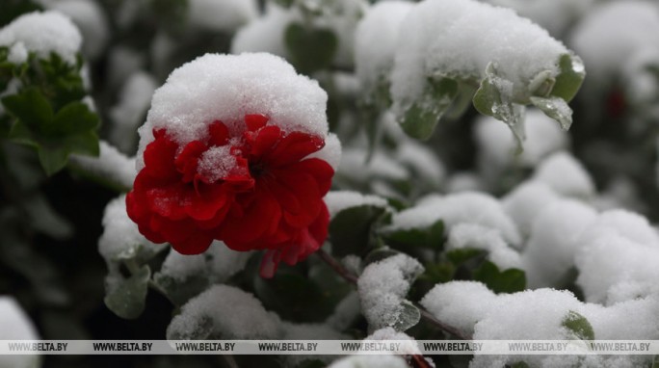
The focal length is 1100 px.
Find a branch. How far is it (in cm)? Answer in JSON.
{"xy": [422, 310], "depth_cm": 34.2}
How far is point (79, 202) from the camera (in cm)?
47.3
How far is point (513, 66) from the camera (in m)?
0.35
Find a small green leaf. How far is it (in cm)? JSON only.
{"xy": [499, 102], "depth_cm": 34.1}
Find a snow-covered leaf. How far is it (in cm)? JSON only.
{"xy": [429, 108], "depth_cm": 36.9}
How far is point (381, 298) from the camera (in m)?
0.34
